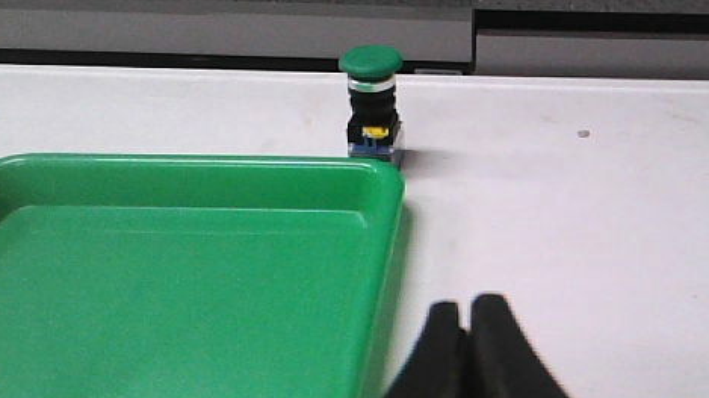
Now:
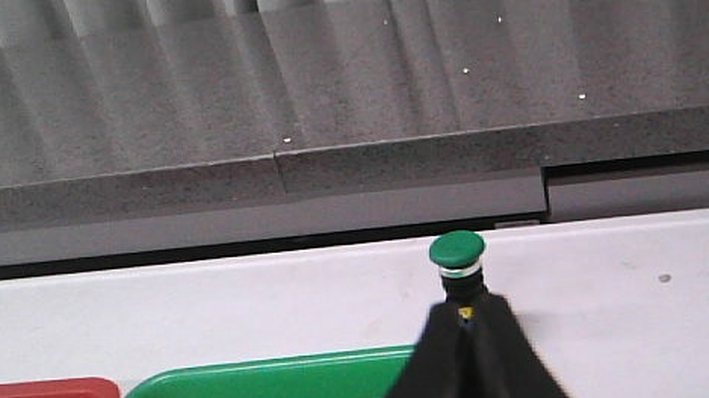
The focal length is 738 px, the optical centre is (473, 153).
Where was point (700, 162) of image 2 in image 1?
[637, 30]
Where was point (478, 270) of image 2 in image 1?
[391, 88]
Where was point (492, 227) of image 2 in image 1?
[411, 72]
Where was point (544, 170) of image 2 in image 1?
[476, 14]
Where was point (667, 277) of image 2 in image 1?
[586, 133]
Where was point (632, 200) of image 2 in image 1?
[562, 61]
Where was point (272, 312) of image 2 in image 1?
[157, 121]
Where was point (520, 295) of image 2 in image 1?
[433, 134]
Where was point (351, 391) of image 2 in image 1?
[234, 198]
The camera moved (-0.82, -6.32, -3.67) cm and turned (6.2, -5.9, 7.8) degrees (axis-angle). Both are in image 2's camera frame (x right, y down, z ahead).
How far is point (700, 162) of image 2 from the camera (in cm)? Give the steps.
Match in image 1: (637, 30)
Lens distortion: small
Without the rotation = (637, 30) rotated by (-6.2, 5.9, -7.8) degrees = (703, 82)
Disparity in y = 82 - 162 = -80 px
Pixels from centre = 82 - 153 = -71 px
Depth = (focal length * move down - pixels from centre * move ahead) / disparity = (738 * (-6.32) - (-71) * (-3.67)) / (-80) = (-4664.16 - 260.57) / (-80) = -4924.73 / (-80) = 61.6 cm
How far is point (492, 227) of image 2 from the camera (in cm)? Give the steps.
Match in image 1: (411, 72)
Lens distortion: small
Without the rotation = (411, 72) rotated by (-6.2, 5.9, -7.8) degrees = (482, 156)
Disparity in y = 156 - 227 = -71 px
Pixels from centre = 156 - 153 = 3 px
Depth = (focal length * move down - pixels from centre * move ahead) / disparity = (738 * (-6.32) - 3 * (-3.67)) / (-71) = (-4664.16 - (-11.01)) / (-71) = -4653.15 / (-71) = 65.5 cm
